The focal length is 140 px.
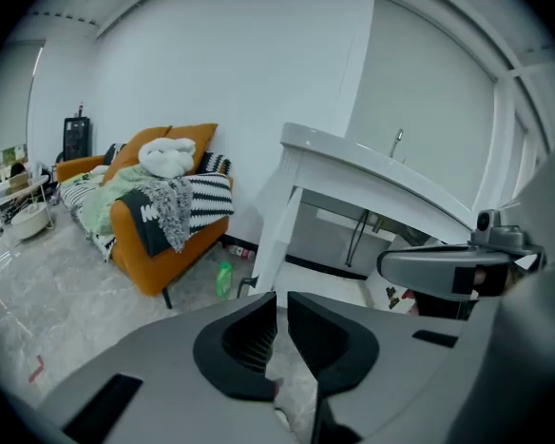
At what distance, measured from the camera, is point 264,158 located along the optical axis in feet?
2.642

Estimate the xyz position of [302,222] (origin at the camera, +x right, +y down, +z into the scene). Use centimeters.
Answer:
(15.9, 0.0, 89.7)

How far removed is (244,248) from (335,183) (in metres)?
0.863

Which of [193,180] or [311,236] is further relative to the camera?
[311,236]

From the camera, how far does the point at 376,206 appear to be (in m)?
0.350

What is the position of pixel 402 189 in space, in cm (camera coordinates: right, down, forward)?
(34.5, -9.0, 31.6)

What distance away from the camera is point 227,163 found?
837 millimetres

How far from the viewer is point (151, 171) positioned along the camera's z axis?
41.4 centimetres

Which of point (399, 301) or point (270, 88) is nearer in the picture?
point (399, 301)

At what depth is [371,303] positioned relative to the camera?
1.946 feet

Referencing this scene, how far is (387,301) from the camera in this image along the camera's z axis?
50.4 cm

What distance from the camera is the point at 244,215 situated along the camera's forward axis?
3.195 ft

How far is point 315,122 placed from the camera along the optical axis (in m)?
0.675

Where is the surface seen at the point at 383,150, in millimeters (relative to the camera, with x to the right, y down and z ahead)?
(721, -489, 786)

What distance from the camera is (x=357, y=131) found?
0.780 m

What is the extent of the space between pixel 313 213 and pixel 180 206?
69.7cm

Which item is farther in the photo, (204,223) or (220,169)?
(220,169)

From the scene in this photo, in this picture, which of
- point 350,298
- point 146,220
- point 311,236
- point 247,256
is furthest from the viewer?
point 247,256

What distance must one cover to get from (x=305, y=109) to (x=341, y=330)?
2.966 feet

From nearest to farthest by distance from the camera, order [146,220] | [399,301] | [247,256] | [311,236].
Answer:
[146,220]
[399,301]
[311,236]
[247,256]

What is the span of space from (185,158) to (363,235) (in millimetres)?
1044

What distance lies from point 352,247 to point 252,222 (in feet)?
2.238

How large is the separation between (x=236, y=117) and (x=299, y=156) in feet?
2.234
